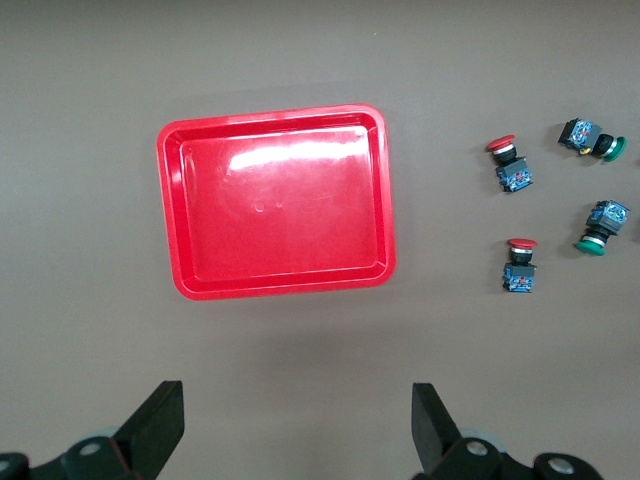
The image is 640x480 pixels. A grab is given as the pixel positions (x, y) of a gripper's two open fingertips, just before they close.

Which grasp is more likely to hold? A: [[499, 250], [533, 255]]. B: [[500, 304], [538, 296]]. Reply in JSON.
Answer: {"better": "A", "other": "misses"}

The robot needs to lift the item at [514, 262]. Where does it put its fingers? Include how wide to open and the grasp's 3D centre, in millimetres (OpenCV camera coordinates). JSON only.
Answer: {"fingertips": [[495, 269], [534, 263]], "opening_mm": 59, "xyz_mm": [292, 33, 586]}

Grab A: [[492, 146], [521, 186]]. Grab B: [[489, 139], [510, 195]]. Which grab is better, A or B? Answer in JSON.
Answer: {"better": "B", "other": "finger_hits_object"}

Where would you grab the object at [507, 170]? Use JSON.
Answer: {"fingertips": [[485, 180], [528, 152]]}

